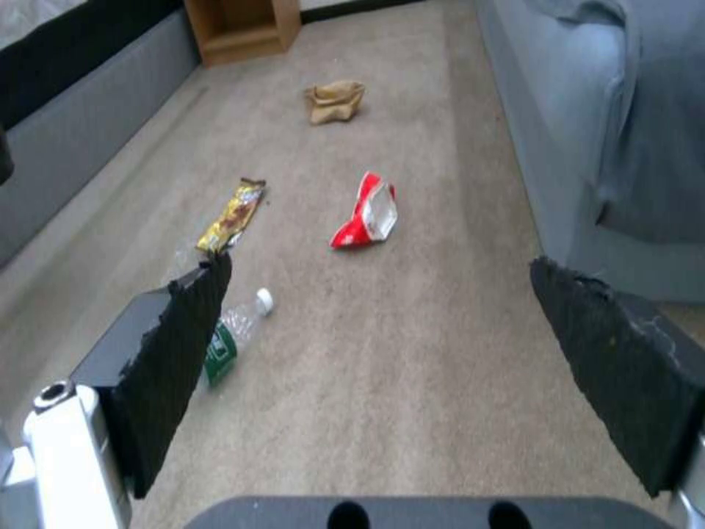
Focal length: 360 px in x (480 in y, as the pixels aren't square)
Point to a packet, then give the depth in m. x=367, y=213, 0.666 m
Where along the depth axis is point x=31, y=370, counting from the camera in m? 0.665 m
